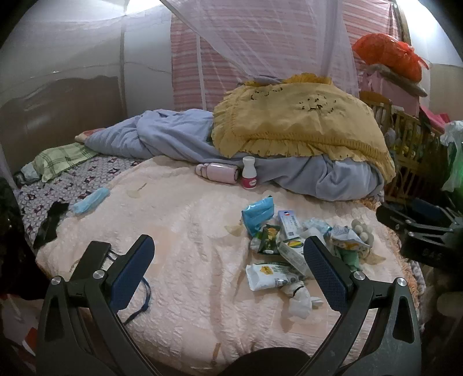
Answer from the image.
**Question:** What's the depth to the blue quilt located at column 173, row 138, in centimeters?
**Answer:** The camera is 73.6 centimeters from the blue quilt located at column 173, row 138.

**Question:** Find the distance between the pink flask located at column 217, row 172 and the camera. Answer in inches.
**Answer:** Roughly 25.1 inches from the viewpoint.

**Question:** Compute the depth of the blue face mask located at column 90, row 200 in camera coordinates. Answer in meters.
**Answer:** It's about 0.489 meters away.

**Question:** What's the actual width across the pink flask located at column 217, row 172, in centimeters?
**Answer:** Roughly 6.8 centimeters.

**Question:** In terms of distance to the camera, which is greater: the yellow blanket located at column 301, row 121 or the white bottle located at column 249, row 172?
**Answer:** Farther: the white bottle

